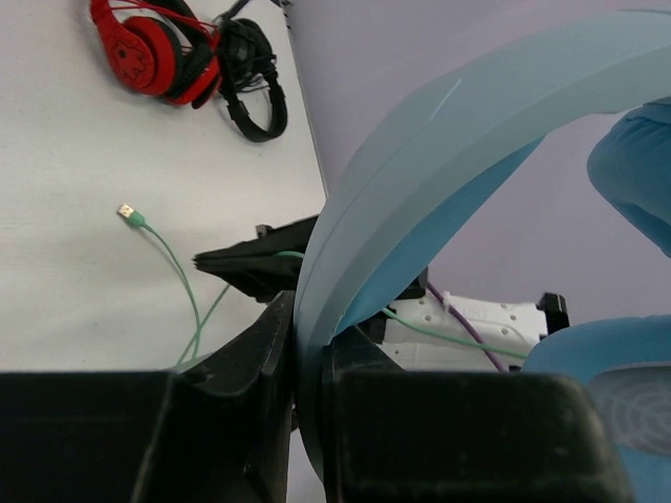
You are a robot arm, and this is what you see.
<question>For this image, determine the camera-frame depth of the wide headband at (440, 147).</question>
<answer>It's 7.9 cm away.</answer>
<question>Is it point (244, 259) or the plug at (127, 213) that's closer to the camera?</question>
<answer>Pretty sure it's point (244, 259).</answer>
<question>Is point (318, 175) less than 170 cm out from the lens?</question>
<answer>Yes</answer>
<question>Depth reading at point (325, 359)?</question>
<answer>I'd say 8.9 cm.</answer>
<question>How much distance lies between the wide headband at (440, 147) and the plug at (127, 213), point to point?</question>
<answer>Around 47.6 cm, point to point.</answer>
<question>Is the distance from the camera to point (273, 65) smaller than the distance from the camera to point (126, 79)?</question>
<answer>No</answer>
